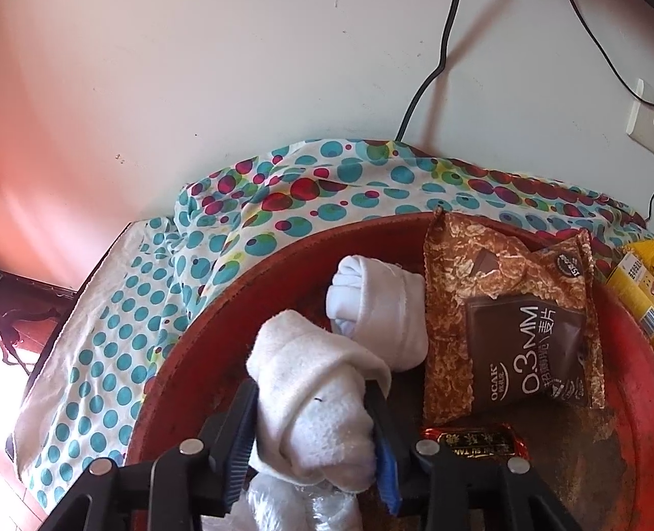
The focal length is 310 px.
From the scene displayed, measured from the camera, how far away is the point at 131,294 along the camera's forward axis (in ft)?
1.32

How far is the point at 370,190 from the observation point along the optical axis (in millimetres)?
288

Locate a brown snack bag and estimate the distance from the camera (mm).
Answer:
(511, 330), 136 mm

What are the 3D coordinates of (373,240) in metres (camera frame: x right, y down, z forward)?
(0.029, -0.016, 0.191)

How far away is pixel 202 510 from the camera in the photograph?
0.05 meters

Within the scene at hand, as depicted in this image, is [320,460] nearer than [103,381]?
Yes

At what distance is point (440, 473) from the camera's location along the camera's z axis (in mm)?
59

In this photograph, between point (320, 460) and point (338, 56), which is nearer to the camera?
point (320, 460)

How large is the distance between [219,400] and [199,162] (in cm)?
37.8

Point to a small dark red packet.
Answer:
[471,442]

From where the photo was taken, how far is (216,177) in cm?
38.9

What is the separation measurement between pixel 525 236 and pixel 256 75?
325 mm

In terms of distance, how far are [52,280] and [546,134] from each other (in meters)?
1.48

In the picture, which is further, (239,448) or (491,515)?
(239,448)

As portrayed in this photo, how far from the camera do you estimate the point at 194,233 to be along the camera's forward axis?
1.114 feet

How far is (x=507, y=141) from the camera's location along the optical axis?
305 millimetres

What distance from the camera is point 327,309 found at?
0.15 m

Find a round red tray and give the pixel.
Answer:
(638, 374)

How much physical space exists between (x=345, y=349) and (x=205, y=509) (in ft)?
0.22

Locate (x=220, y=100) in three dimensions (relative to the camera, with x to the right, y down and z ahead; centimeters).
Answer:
(-13.1, -21.6, 34.5)

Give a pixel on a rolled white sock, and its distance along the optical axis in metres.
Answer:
(314, 400), 0.090 metres
